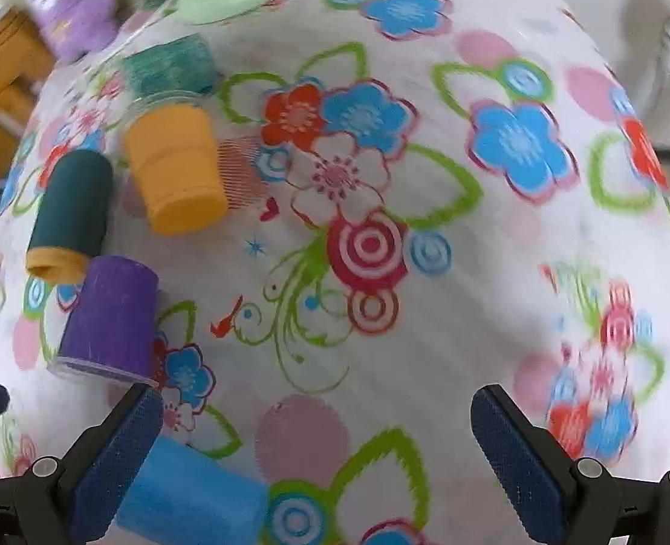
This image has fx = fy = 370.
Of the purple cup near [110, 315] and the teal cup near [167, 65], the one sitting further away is the teal cup.
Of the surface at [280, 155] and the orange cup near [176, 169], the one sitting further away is the surface at [280, 155].
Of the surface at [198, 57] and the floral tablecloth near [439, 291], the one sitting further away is the surface at [198, 57].
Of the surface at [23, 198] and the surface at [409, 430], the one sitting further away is the surface at [23, 198].
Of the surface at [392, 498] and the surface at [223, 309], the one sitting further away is the surface at [223, 309].
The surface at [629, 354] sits seven inches from the camera.
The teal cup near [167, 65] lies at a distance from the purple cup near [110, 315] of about eight inches.
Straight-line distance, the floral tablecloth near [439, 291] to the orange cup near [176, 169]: seven inches.
